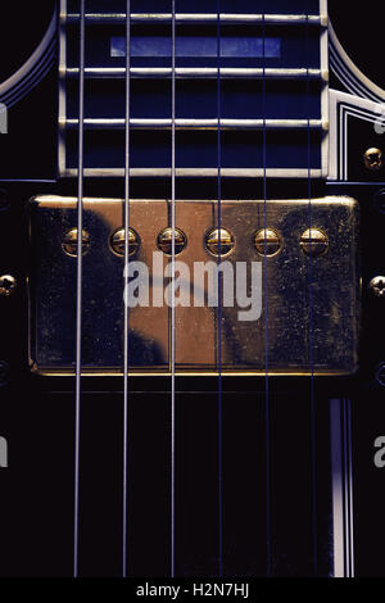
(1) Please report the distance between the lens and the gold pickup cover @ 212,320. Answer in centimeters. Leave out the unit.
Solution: 20.8
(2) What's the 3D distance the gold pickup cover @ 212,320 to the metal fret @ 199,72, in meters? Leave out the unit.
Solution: 0.053
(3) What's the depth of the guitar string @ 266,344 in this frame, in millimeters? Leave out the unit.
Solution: 208
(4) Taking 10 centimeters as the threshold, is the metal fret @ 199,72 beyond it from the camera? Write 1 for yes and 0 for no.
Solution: 1
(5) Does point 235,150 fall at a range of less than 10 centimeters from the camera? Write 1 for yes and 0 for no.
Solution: 0
